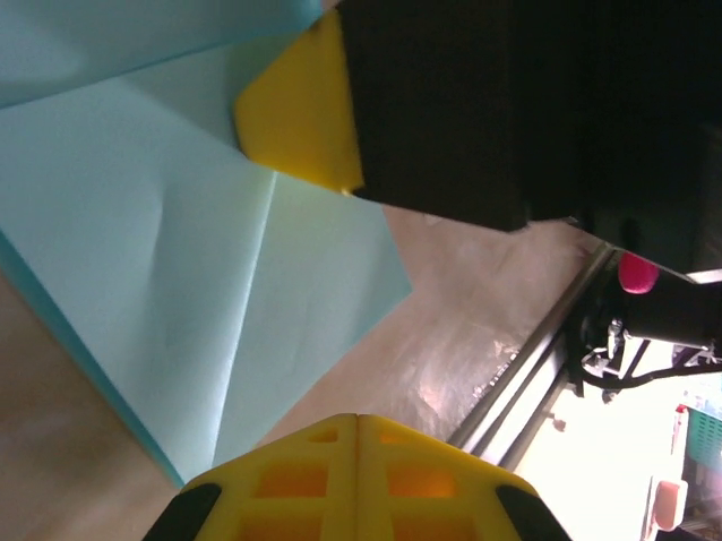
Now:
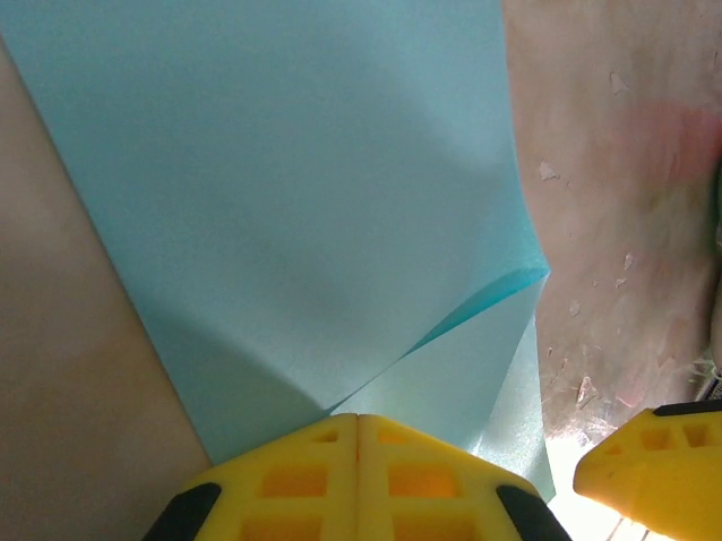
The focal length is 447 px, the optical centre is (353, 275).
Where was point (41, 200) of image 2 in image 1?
out of view
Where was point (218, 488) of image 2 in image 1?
on the gripper
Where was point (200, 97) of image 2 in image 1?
out of view
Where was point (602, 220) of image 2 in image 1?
hidden
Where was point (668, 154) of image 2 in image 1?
out of view
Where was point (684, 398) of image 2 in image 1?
[572, 259]
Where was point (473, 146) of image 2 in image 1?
out of view
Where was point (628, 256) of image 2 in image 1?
hidden
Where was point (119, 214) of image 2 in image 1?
out of view
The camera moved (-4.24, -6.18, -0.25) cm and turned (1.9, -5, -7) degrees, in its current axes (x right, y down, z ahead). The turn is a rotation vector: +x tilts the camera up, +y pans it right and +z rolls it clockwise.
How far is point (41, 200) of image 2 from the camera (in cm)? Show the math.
In image 1: out of view, so can't triangulate
Depth by eye ≈ 5.5 cm
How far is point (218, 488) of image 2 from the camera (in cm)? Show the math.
In image 1: it moves with the camera, so can't triangulate
Depth by eye ≈ 6.4 cm
